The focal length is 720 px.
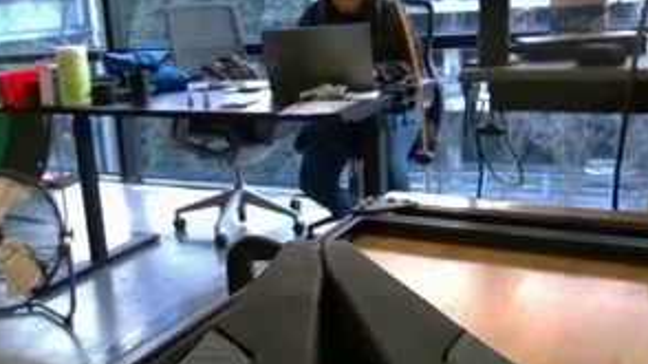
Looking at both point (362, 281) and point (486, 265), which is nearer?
point (362, 281)

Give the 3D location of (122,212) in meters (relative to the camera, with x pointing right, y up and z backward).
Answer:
(-1.119, -0.170, -3.853)

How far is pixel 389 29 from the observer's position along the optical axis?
8.699 ft

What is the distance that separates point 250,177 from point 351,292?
3.748 metres

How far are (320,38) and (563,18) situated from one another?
1.160 metres

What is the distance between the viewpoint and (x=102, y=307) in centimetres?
277.2

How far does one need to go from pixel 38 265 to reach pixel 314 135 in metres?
1.201

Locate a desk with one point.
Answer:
[230, 102]

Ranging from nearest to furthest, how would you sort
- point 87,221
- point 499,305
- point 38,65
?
point 499,305, point 38,65, point 87,221

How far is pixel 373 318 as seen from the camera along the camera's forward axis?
0.261ft

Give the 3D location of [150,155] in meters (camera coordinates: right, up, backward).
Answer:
(-1.056, 0.161, -4.237)

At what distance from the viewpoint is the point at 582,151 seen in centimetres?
317.4

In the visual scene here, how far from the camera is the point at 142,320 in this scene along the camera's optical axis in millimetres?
2655

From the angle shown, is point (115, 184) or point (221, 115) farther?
point (115, 184)

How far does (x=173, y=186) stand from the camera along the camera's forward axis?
4.208 m

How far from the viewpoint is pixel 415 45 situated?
8.760ft

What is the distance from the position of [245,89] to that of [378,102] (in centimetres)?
68.3

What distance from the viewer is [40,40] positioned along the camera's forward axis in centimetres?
468.2
